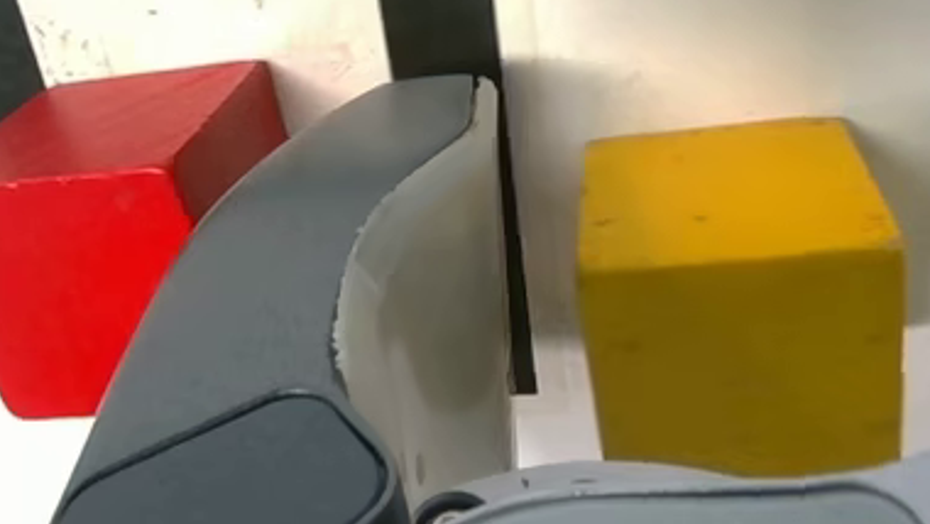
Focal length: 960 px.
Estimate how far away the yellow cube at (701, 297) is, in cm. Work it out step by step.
Actual span ≈ 4.0 cm
Edge pixels: (578, 297), (904, 297)
Apparent span = 904 − 578 = 326 px
Depth = focal length × actual span ÷ apparent span = 960 × 4.0 ÷ 326 = 11.8 cm
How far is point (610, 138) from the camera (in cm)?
15.4
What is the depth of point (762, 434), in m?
0.126
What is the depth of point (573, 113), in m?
0.154
